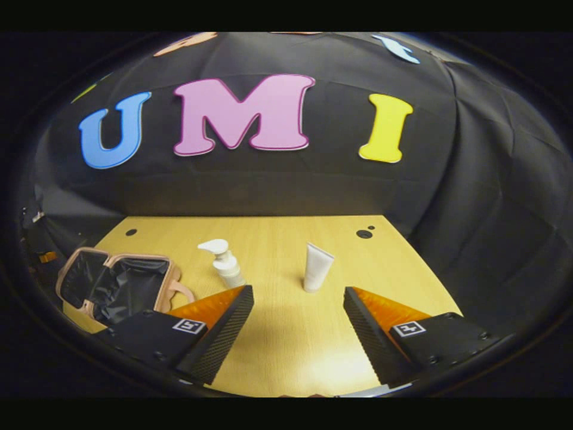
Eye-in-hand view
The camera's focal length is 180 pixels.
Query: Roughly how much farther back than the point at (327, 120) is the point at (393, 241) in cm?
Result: about 11.1 cm
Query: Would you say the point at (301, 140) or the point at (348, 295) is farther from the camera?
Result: the point at (301, 140)
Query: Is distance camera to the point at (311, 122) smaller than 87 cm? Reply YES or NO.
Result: YES
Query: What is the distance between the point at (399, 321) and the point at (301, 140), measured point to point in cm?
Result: about 50.7 cm
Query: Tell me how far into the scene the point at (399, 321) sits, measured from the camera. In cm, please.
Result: about 7.0 cm
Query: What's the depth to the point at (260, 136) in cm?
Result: about 45.4 cm
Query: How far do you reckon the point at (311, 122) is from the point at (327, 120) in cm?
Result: about 5.0 cm
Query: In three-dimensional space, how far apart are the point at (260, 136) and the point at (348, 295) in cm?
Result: about 47.7 cm
